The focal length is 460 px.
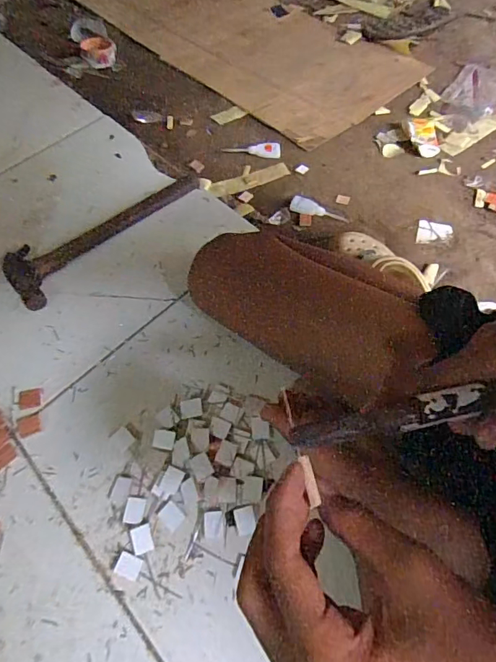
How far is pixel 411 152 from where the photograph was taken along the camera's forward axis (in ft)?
3.006

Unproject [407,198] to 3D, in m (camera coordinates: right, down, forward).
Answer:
(0.304, -0.256, 0.837)

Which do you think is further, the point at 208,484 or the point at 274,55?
the point at 274,55

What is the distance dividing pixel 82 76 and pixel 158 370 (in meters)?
0.833

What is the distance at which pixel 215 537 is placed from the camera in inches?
19.26

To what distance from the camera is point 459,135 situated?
36.77 inches

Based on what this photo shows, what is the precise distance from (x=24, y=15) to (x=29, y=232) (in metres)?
1.083

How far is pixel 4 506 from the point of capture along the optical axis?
0.509 meters

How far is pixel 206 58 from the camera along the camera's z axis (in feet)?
3.587

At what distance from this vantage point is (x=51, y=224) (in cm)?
68.0

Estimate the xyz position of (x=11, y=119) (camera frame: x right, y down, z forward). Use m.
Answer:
(-0.438, -0.393, 0.803)

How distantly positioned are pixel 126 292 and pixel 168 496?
26.0 cm

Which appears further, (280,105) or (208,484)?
(280,105)

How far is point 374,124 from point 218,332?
2.213 feet

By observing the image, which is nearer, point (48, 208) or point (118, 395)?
point (118, 395)

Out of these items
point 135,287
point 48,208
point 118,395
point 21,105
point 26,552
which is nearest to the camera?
point 26,552

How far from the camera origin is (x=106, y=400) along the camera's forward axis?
55.4 cm

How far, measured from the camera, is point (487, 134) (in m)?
0.931

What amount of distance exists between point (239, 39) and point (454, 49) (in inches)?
22.55

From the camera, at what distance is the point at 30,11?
127.7 centimetres

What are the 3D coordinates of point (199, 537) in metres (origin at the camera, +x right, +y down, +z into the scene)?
(-0.047, 0.194, 0.490)

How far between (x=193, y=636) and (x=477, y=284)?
23.09 inches

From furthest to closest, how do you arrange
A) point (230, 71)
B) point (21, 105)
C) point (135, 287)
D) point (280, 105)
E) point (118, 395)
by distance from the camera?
point (230, 71), point (280, 105), point (21, 105), point (135, 287), point (118, 395)
